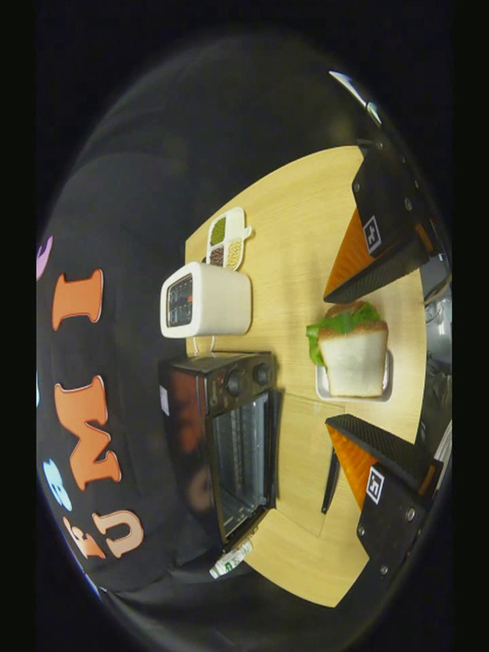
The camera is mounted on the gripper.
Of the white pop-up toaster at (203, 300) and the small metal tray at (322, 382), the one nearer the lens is the small metal tray.
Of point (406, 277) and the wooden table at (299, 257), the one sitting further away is the wooden table at (299, 257).
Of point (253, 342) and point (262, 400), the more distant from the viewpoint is point (253, 342).
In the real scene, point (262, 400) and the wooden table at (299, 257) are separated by 27 cm, point to point.
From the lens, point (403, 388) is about 23 cm away.
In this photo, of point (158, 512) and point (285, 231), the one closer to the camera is point (285, 231).
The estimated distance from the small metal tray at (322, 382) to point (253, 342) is 20 cm.
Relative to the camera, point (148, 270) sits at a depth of 66 cm.
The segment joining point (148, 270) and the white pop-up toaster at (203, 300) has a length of 45 cm.
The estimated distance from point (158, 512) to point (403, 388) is 98 cm.
